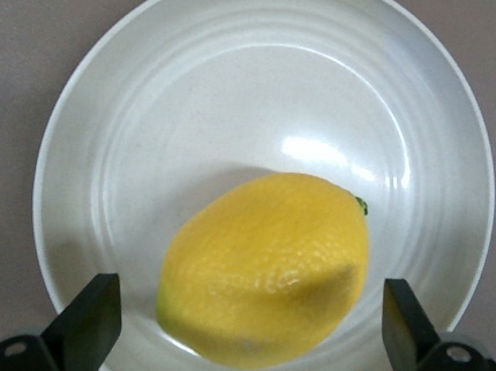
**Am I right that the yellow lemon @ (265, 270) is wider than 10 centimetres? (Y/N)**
N

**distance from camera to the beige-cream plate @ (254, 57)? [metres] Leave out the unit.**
0.20

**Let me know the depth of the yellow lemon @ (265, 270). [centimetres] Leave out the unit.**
14

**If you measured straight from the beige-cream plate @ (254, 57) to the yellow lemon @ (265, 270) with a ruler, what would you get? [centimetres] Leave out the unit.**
10

